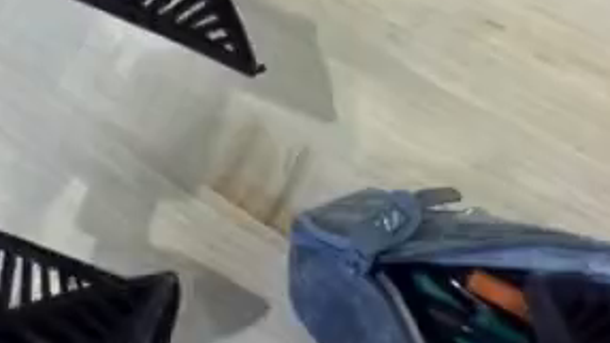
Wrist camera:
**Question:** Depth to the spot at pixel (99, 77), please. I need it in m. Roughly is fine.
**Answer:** about 0.45 m

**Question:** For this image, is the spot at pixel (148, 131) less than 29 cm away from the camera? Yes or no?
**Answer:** no

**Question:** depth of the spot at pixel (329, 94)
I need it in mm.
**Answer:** about 406 mm

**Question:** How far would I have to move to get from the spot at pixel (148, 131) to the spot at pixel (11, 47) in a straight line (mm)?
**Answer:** about 107 mm

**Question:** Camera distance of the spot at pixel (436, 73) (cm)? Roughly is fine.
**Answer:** about 39 cm

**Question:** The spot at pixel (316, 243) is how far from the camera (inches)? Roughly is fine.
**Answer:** about 13 in

